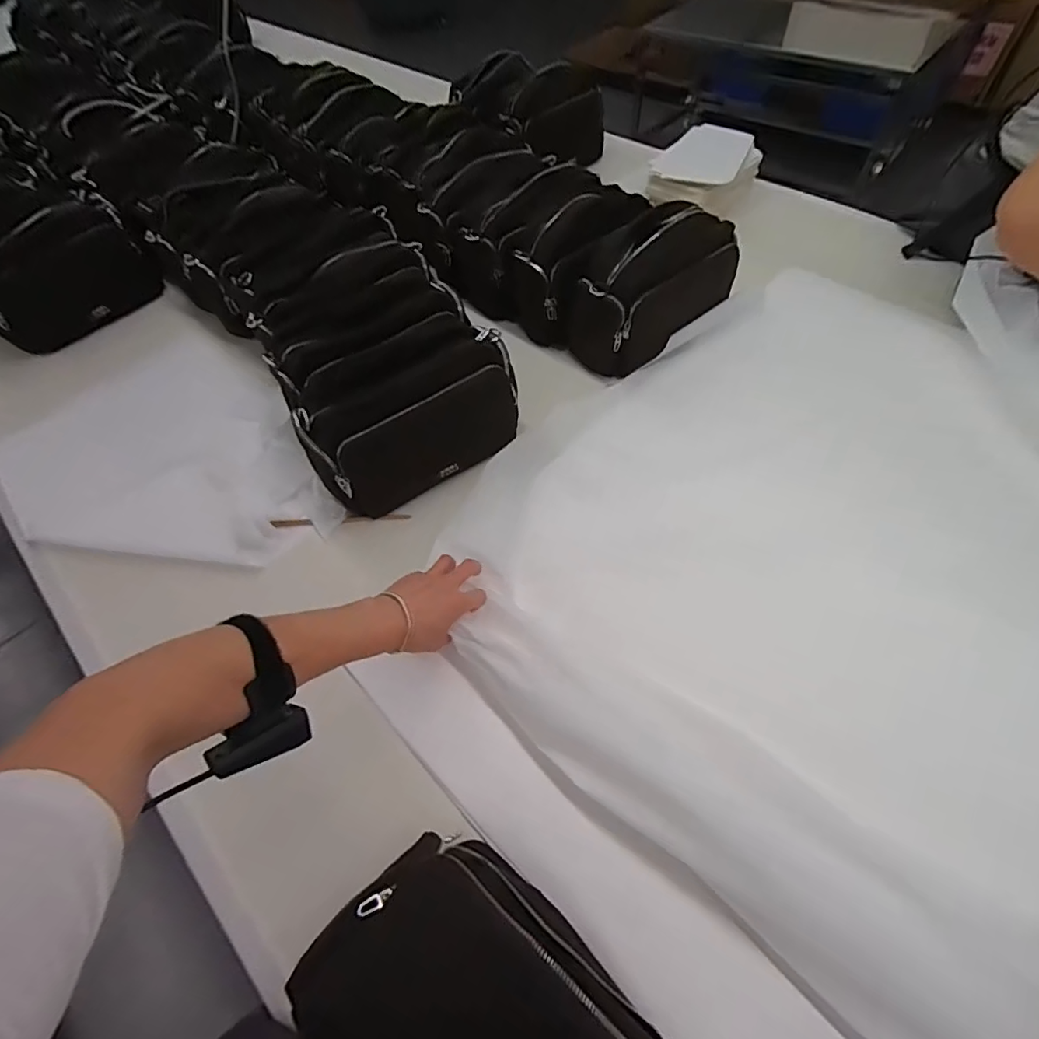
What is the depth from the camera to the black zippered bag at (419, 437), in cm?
65.4
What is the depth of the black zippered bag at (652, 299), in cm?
76.7
